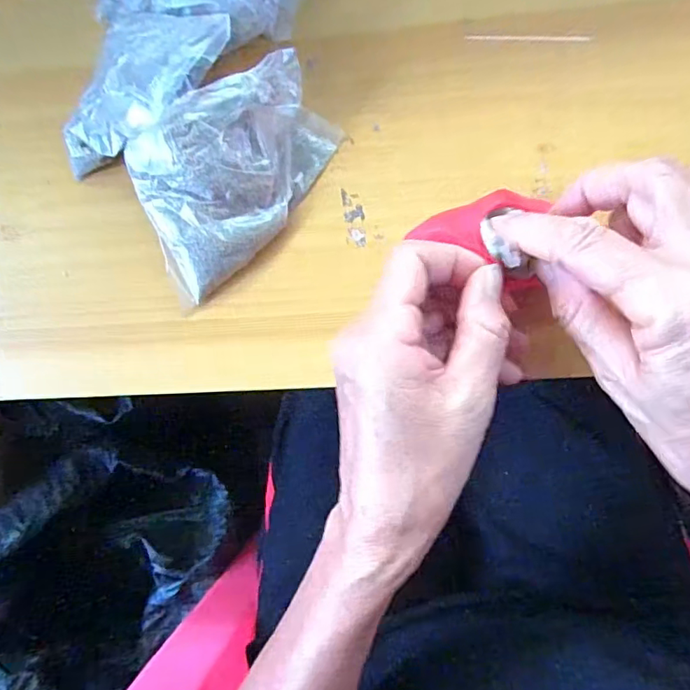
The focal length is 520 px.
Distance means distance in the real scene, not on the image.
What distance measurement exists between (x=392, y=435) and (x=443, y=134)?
161 millimetres

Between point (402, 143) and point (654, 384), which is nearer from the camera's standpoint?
point (654, 384)

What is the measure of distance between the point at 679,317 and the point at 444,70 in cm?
17.2

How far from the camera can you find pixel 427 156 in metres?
0.27

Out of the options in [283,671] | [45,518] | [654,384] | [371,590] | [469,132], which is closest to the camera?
[654,384]

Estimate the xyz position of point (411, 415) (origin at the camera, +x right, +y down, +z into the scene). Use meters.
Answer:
(0.025, 0.026, 0.194)

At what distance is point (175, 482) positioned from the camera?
558mm

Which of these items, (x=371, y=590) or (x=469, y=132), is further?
(x=469, y=132)

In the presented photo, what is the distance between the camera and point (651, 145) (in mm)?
252

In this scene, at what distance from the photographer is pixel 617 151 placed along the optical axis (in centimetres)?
25.3

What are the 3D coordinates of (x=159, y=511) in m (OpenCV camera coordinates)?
(-0.194, 0.174, 0.547)

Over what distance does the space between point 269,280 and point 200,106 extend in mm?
88

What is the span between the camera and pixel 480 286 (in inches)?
8.43

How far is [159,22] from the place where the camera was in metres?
0.26

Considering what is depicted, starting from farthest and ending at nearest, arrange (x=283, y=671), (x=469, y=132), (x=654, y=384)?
1. (x=469, y=132)
2. (x=283, y=671)
3. (x=654, y=384)

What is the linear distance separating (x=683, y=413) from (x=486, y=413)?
66mm

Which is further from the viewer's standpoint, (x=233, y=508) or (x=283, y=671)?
(x=233, y=508)

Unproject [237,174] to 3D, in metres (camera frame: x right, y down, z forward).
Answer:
(-0.053, -0.083, 0.256)

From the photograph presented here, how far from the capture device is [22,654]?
1.546ft

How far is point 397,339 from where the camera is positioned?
0.20 metres

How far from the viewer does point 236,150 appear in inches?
9.99

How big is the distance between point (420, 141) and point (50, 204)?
205 millimetres

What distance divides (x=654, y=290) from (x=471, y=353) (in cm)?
6.4
